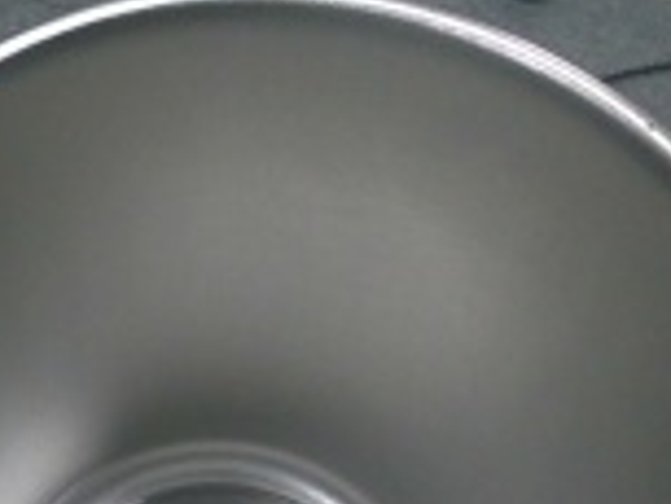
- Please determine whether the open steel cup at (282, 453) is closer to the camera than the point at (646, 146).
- Nope.
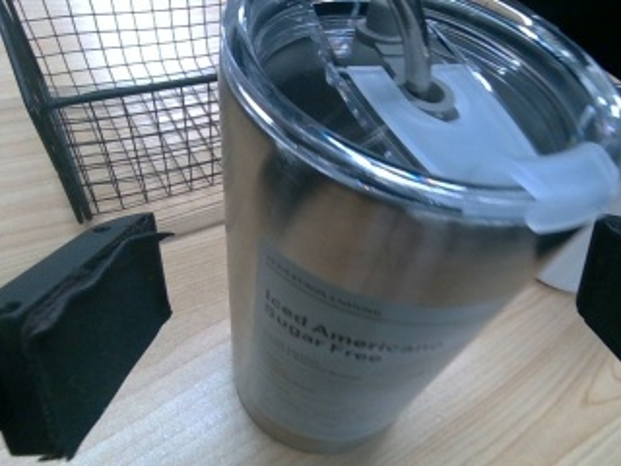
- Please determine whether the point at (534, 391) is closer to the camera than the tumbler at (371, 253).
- Nope.
